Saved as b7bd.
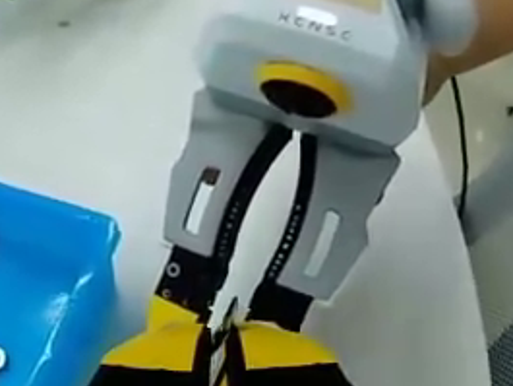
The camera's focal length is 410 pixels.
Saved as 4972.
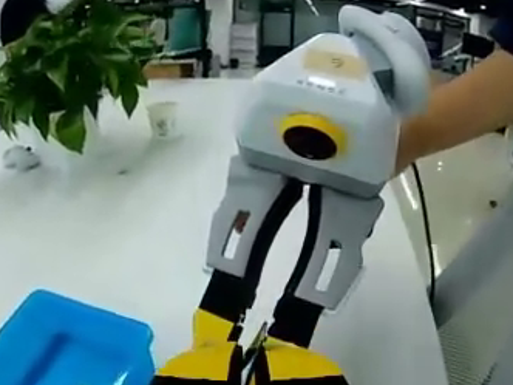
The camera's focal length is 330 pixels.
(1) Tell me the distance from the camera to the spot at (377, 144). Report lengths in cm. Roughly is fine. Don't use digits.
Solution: twelve centimetres
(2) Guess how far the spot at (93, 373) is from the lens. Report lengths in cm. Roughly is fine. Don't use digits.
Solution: twenty-one centimetres
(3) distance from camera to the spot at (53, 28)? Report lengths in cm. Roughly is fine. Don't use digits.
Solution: forty-five centimetres
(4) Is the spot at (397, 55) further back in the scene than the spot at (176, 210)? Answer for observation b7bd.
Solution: no
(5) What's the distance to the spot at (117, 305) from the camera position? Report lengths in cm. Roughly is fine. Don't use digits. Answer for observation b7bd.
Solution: twenty-two centimetres
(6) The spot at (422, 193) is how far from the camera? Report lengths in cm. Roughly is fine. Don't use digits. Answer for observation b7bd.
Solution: thirty-four centimetres
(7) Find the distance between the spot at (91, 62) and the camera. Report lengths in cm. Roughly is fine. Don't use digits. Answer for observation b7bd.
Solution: forty-two centimetres
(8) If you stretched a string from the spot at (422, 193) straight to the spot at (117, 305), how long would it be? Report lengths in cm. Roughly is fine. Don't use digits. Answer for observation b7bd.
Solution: twenty-six centimetres
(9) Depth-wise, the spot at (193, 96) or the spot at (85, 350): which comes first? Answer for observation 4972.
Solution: the spot at (85, 350)
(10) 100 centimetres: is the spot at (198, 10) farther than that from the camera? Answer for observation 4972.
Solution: yes
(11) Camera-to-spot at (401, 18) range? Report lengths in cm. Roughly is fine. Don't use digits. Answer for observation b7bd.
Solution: ten centimetres
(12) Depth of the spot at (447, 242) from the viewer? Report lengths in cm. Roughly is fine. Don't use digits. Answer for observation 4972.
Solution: one hundred seventy-four centimetres
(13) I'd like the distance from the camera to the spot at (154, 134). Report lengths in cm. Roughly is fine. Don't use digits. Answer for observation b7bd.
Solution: thirty-four centimetres
